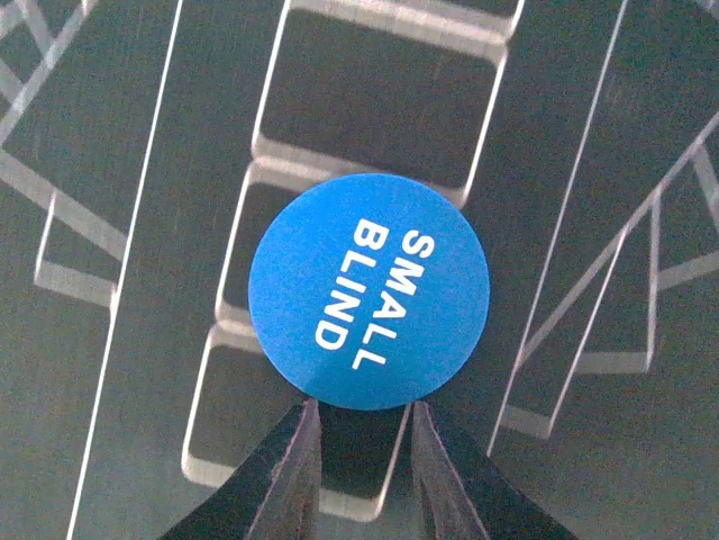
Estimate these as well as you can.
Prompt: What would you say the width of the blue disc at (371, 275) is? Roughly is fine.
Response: Around 45 millimetres across.

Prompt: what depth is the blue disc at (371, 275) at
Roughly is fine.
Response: About 82 millimetres from the camera.

